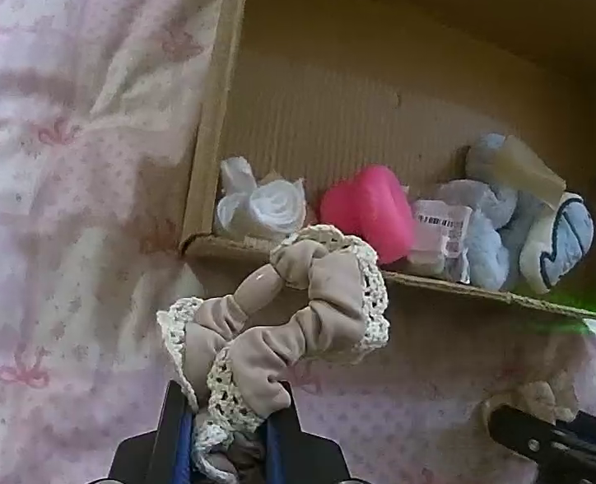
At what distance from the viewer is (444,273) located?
0.838 feet

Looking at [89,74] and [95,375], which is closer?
[95,375]

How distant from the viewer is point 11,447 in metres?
0.173

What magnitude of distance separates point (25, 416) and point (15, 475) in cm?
2.6

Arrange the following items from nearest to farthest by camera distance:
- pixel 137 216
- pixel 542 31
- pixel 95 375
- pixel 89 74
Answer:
pixel 95 375, pixel 137 216, pixel 89 74, pixel 542 31

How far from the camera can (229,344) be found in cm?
10.6

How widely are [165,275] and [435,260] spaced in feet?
0.440

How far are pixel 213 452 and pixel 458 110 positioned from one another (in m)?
0.270

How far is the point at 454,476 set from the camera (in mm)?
234

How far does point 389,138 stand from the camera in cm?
28.7

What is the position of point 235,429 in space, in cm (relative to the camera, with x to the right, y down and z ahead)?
(-1.2, 3.8, 9.7)

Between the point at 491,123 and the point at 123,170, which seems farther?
the point at 491,123

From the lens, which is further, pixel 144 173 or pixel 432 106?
pixel 432 106

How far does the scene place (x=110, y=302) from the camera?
0.213 meters

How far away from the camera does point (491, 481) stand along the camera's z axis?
236mm

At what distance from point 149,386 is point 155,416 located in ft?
0.044

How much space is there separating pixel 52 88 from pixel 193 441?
0.232 metres

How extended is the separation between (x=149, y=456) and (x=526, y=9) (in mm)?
312

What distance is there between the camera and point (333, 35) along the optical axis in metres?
0.285

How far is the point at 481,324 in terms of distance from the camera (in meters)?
0.277

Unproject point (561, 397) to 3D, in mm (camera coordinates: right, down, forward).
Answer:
(150, 84, 248)

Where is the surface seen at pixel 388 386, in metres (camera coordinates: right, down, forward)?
(0.046, 0.071, 0.244)

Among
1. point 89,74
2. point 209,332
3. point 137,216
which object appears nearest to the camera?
point 209,332
